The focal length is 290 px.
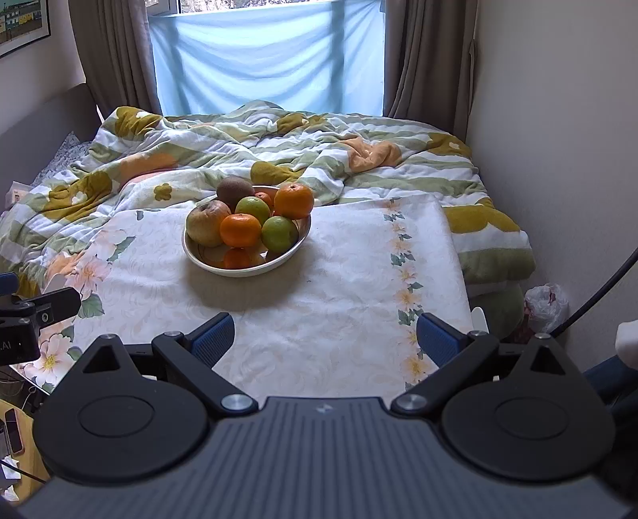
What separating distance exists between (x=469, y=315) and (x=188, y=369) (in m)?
0.34

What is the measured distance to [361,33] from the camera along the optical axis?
1.22m

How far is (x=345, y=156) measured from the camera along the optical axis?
0.91 metres

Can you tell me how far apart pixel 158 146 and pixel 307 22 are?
0.96 meters

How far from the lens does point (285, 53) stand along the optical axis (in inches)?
51.20

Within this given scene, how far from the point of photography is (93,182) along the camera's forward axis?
2.819ft

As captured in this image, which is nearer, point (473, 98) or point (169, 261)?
point (169, 261)

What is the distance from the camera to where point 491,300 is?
604mm

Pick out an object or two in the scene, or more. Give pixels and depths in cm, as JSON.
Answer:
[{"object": "bowl", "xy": [243, 270], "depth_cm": 36.0}]

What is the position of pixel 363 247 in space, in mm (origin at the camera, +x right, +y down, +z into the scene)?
(59, 3, 435)

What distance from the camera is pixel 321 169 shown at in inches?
33.36

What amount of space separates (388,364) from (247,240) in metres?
0.23

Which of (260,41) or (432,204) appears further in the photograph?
(260,41)

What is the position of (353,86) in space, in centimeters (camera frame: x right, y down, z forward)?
(16.4, -85.0, 142.6)

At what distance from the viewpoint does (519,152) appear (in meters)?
0.83

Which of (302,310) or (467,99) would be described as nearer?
(302,310)

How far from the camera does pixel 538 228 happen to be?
2.472ft

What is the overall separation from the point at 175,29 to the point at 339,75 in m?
0.96
